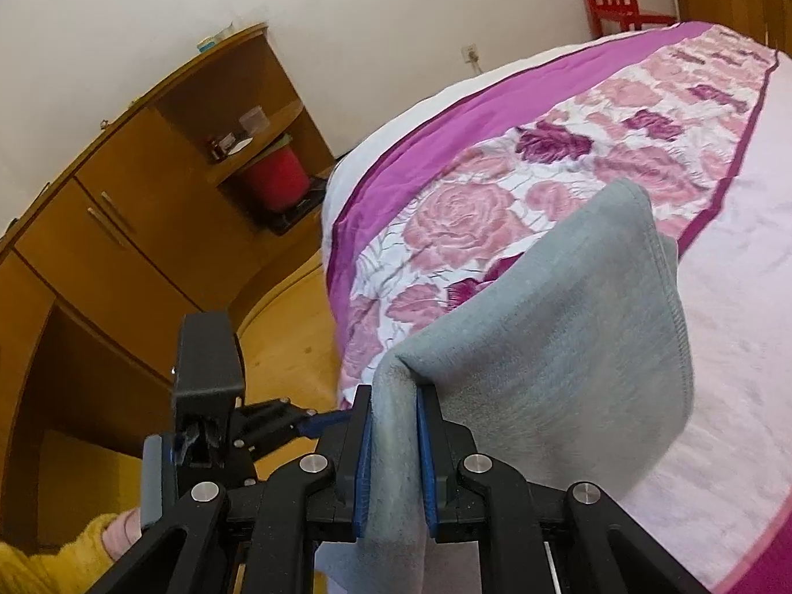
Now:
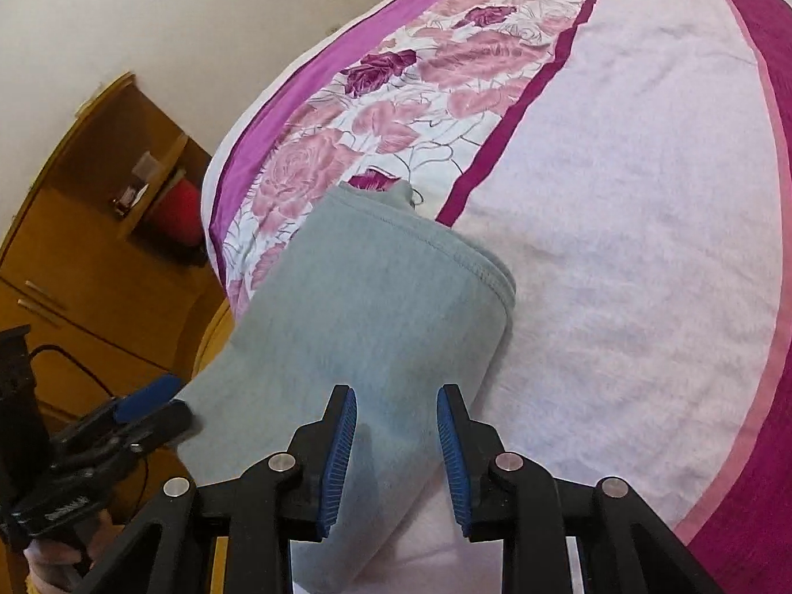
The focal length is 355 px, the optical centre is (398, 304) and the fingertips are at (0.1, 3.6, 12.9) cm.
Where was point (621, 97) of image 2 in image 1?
[750, 270]
